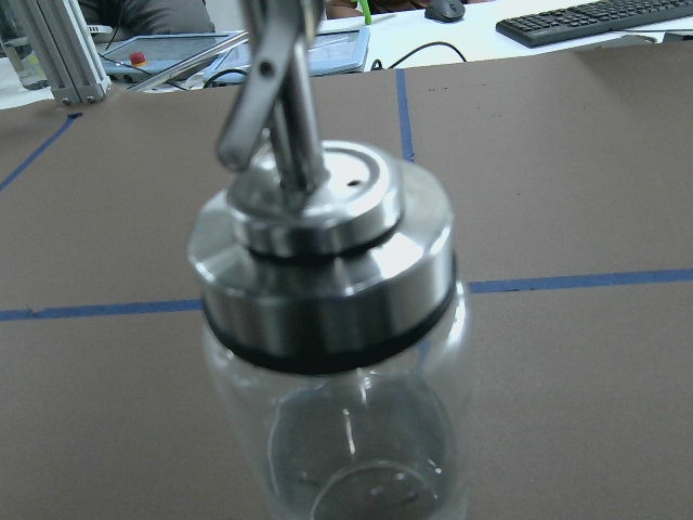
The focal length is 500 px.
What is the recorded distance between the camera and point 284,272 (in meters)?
0.08

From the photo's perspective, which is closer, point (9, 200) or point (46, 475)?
point (46, 475)

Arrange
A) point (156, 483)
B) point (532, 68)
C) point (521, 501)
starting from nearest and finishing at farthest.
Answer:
1. point (521, 501)
2. point (156, 483)
3. point (532, 68)

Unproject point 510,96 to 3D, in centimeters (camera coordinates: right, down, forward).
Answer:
(17.0, -16.9, 52.4)

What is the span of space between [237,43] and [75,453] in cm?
94.1

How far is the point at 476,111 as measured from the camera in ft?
1.66

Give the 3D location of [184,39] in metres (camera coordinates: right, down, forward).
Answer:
(-0.364, -0.488, 1.115)

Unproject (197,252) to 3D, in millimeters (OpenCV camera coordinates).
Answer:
(-27, -1, 90)

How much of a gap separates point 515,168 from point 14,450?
1.277 ft

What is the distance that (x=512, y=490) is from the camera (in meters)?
0.21

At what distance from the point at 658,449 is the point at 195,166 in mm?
420

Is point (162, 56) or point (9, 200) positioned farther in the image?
point (162, 56)

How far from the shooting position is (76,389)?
0.926ft

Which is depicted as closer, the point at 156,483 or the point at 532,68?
the point at 156,483

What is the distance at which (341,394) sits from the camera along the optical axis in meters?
0.10

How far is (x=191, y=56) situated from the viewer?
962 mm

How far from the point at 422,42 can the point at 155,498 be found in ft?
3.19

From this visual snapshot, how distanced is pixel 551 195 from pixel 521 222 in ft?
0.14

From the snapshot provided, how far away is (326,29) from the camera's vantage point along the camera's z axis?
1.07 m

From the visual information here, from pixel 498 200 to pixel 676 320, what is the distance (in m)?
0.15

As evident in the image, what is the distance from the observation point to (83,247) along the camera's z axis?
39.2cm

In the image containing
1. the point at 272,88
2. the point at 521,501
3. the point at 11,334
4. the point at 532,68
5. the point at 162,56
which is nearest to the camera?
the point at 272,88

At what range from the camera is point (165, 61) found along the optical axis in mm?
1004
